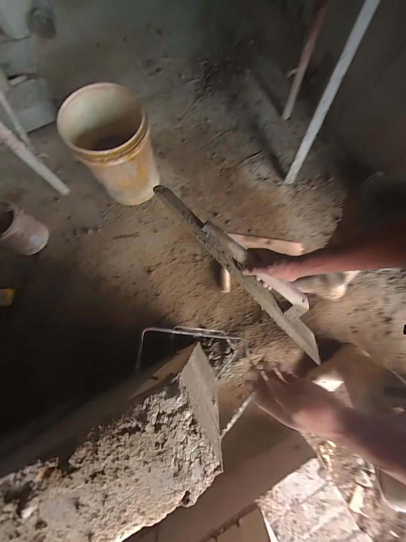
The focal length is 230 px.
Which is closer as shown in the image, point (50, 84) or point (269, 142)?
point (269, 142)

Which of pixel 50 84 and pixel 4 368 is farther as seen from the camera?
pixel 50 84

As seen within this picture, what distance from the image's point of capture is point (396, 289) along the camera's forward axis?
37.23 inches

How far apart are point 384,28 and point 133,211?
1107 mm

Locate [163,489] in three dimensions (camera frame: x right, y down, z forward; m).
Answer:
(-0.047, 0.264, 0.270)

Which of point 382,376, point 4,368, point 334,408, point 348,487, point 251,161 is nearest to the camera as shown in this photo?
point 334,408

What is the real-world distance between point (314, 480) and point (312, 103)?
5.427ft

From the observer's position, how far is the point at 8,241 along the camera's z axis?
0.94 metres

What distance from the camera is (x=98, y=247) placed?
3.503ft

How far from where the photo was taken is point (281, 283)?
54.5cm

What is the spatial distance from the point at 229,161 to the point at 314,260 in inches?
33.75

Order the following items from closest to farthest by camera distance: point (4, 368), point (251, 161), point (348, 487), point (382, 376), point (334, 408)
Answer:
point (334, 408) < point (382, 376) < point (348, 487) < point (4, 368) < point (251, 161)

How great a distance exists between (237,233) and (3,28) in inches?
75.64

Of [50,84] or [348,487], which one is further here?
[50,84]

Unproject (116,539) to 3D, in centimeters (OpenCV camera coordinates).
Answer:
(-10.1, 31.4, 26.2)

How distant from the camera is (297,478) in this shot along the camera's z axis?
0.67 metres

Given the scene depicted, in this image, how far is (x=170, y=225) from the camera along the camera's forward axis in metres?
1.09

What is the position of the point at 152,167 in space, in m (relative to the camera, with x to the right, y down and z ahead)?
(-0.217, -0.450, 0.982)

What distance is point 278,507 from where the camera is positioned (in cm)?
65.5

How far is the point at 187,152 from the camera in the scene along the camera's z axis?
1.18 metres

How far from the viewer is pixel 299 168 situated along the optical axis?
1.07 metres

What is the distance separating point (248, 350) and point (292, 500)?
0.44 meters

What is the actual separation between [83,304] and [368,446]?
1.00m
